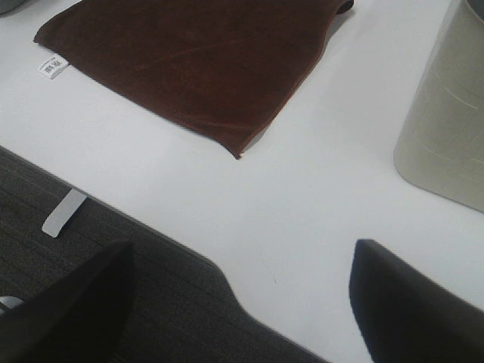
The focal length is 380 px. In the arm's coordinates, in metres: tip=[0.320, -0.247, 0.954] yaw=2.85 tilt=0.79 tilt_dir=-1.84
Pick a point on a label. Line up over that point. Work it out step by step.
Label: pixel (51, 68)
Spot straight below the gripper: (240, 314)
Offset right in the picture ≈ -0.227 m
Offset up in the picture ≈ 0.281 m
Picture right, in the arm's axes = (cos(yaw), sin(yaw)) = (cos(2.85), sin(2.85)) = (-0.958, 0.287)
Picture up, in the arm's axes = (-sin(yaw), cos(yaw)) = (-0.287, -0.958)
Move = offset right × picture right + offset up × picture up = -0.227 × (-0.958, 0.287) + 0.281 × (-0.287, -0.958) = (0.137, -0.334) m
Target = tip + move = (0.320, -0.247) + (0.137, -0.334) = (0.457, -0.581) m
Length of the move = √(0.137² + (-0.334)²) = 0.361 m
Lined up already (within 0.02 m)? 0.361 ≥ 0.02, so no
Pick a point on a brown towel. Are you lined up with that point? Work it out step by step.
Brown towel: pixel (215, 66)
Spot straight below the gripper: (240, 314)
Offset right in the picture ≈ -0.029 m
Offset up in the picture ≈ 0.280 m
Picture right, in the arm's axes = (cos(yaw), sin(yaw)) = (cos(2.85), sin(2.85)) = (-0.958, 0.287)
Picture up, in the arm's axes = (-sin(yaw), cos(yaw)) = (-0.287, -0.958)
Move = offset right × picture right + offset up × picture up = -0.029 × (-0.958, 0.287) + 0.280 × (-0.287, -0.958) = (-0.053, -0.277) m
Target = tip + move = (0.320, -0.247) + (-0.053, -0.277) = (0.267, -0.524) m
Length of the move = √((-0.053)² + (-0.277)²) = 0.282 m
Lined up (within 0.02 m)? 0.282 ≥ 0.02, so no
